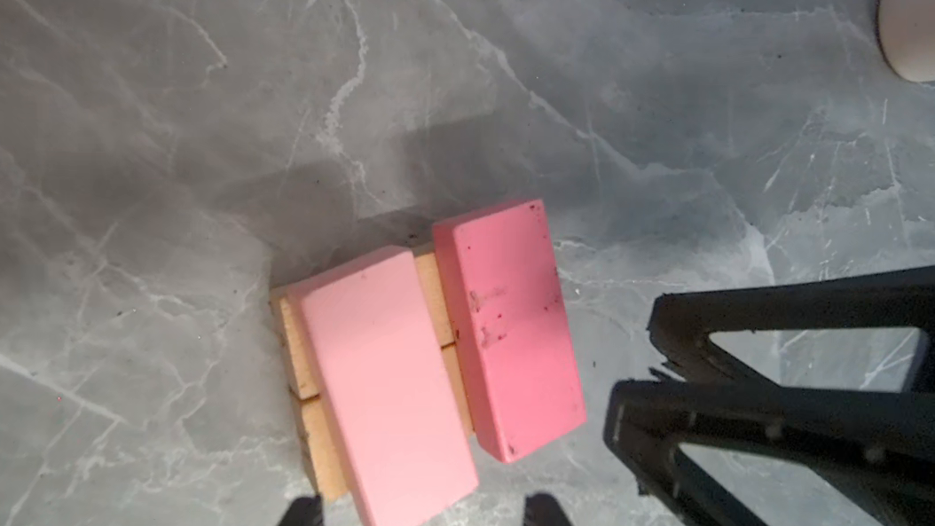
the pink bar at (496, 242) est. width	0.03 m
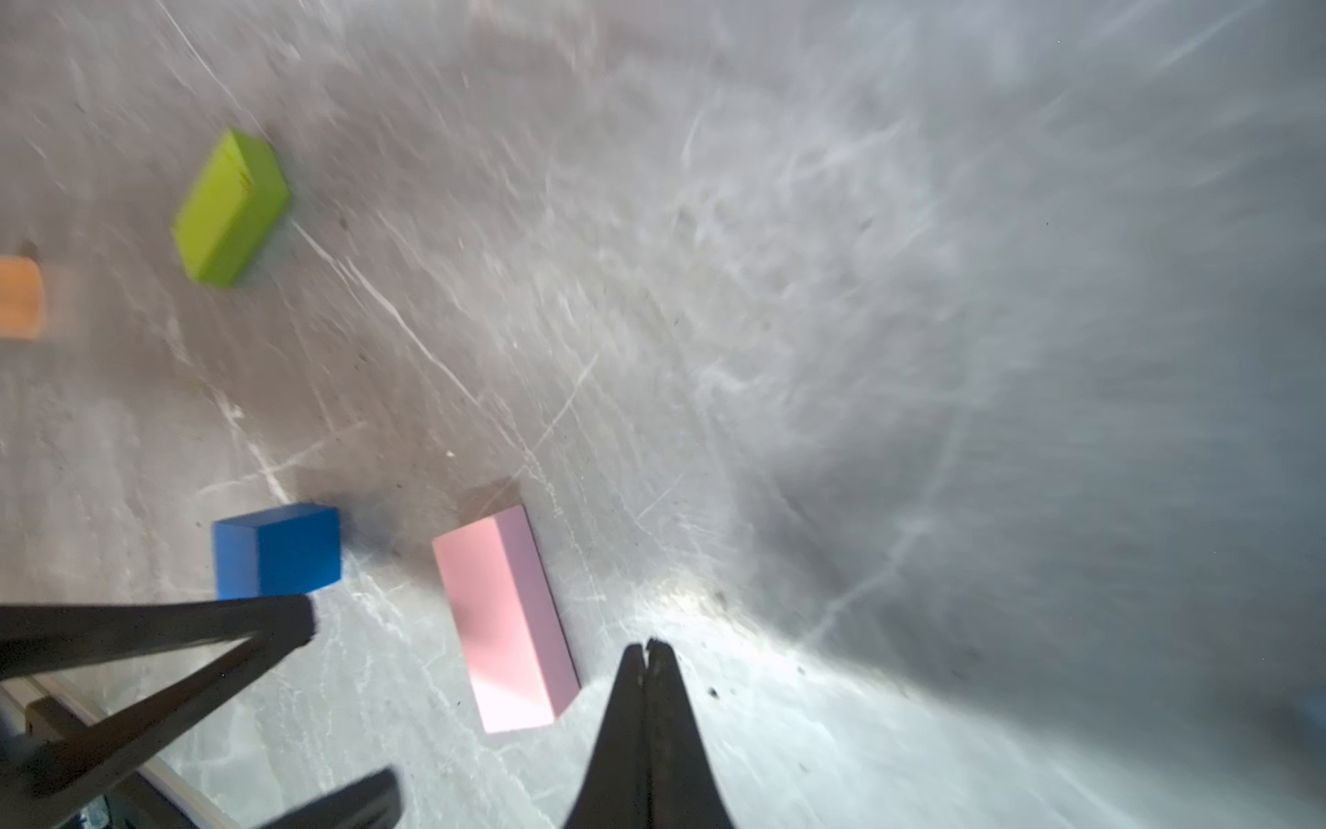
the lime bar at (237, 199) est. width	0.04 m
